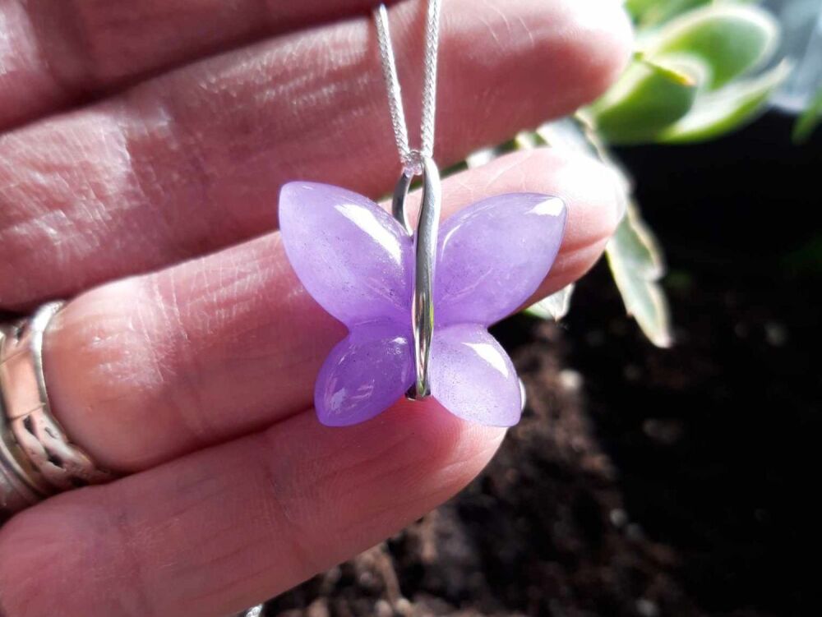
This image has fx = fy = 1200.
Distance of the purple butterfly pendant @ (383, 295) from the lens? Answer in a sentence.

It's about 14.2 cm away.

